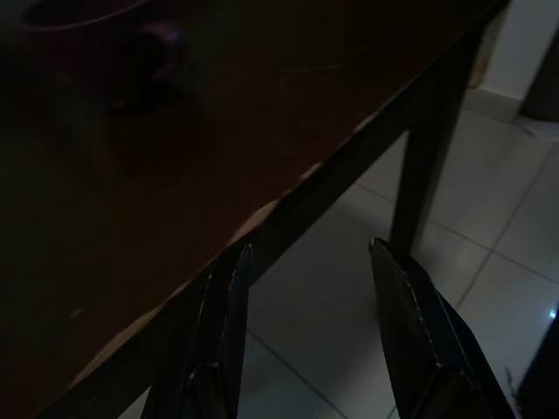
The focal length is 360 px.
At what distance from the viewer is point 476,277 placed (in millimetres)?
839

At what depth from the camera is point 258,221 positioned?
16.7 cm

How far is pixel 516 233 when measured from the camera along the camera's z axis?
88.0 centimetres

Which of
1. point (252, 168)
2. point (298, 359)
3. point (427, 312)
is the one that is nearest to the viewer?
point (427, 312)

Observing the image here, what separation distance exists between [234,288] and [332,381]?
30.51 inches

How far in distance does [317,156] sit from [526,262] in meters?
0.867

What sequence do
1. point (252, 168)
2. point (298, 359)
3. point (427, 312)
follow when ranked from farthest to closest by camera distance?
1. point (298, 359)
2. point (252, 168)
3. point (427, 312)

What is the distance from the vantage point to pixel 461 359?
0.067 metres

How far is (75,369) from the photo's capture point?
0.423ft

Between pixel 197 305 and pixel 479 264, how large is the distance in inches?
36.57

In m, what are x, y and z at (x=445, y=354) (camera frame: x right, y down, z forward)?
(0.031, 0.027, 0.067)

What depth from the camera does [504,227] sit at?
894 millimetres

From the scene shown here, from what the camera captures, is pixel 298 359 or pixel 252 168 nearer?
pixel 252 168

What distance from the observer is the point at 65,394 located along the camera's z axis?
0.126 metres

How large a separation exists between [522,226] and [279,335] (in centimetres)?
65.9

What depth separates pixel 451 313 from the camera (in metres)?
0.077

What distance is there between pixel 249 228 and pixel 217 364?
0.100 meters

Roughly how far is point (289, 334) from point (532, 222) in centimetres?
66.6

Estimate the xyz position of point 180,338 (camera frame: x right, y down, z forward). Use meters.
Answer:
(-0.020, 0.026, 0.071)

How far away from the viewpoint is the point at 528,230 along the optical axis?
0.880m

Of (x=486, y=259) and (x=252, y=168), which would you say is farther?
(x=486, y=259)

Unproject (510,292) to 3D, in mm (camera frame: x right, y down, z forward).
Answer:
(514, 187, 798)
